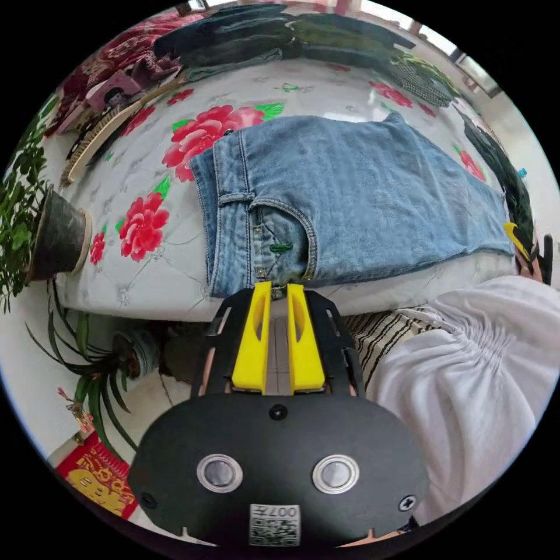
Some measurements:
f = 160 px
Check whether the distance from the camera to the spot at pixel column 352, row 402 is below 7.1 centimetres. Reply YES or NO.
Answer: YES
Check whether the distance from the camera to the spot at pixel column 307, row 426 is below 10 centimetres. Reply YES or NO.
Answer: YES
Check whether the distance from the camera to the spot at pixel column 184, row 351 is below 200 centimetres. Reply YES or NO.
Answer: YES
Check whether the distance from the camera to the spot at pixel column 178, row 370 is below 150 centimetres. Reply YES or NO.
Answer: YES
Check whether the distance from the camera to the spot at pixel column 176, row 346 is below 40 centimetres. Reply YES or NO.
Answer: NO
Check whether the distance from the camera to the spot at pixel column 341, row 399 is below 8.3 centimetres. Reply YES or NO.
Answer: YES
What's the camera's distance to the spot at pixel column 174, row 346? (Unit: cm)
Answer: About 75.4 centimetres from the camera.
